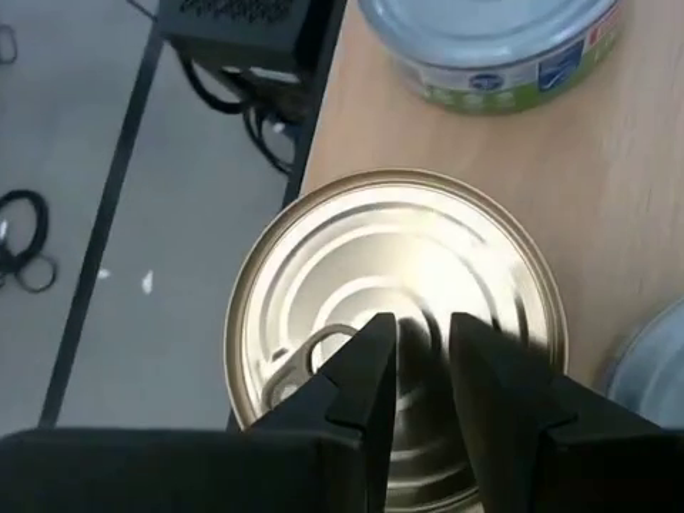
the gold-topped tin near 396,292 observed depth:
0.113 m
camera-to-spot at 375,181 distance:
0.120 m
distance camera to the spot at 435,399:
0.105 m
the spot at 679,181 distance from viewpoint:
0.123 m
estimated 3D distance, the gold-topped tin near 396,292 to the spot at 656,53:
0.108 m
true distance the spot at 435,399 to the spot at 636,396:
0.043 m
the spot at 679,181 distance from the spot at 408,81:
0.086 m
